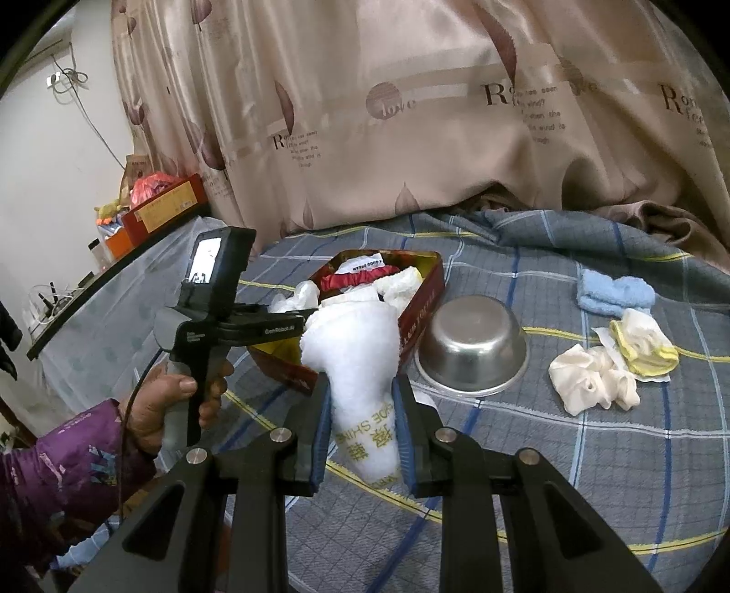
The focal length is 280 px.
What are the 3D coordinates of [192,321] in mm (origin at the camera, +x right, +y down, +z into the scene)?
(-130, 9, 187)

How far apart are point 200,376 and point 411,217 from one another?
1.517 ft

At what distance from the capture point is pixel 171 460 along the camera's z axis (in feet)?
0.817

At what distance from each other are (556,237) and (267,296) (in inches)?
19.88

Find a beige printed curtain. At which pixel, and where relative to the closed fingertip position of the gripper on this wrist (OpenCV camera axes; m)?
[411, 114], offset (0.088, -0.398, 0.294)

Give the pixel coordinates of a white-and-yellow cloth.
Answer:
(643, 345)

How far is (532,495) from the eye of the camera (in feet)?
0.162

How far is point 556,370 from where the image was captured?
8.21 inches

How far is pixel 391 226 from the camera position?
564mm

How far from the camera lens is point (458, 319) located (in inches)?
10.57

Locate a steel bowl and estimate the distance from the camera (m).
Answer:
(475, 347), 0.238 m

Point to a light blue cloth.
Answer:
(614, 294)

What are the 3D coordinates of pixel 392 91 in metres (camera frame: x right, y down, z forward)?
(0.055, -0.410, 0.408)

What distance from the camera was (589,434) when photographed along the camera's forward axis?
16.1 cm

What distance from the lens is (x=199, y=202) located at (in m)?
0.911

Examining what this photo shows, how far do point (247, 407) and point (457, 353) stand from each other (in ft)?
0.789

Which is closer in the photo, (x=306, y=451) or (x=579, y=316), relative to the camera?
(x=306, y=451)

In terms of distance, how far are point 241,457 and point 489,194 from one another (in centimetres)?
51.3

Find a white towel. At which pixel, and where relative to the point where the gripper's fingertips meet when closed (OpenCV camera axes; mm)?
(354, 351), offset (-5, -20, -16)

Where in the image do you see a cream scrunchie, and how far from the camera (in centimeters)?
[593, 381], 17.4 centimeters

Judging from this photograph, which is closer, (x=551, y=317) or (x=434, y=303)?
(x=551, y=317)

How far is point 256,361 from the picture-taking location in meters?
0.330

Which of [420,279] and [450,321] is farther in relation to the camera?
[420,279]
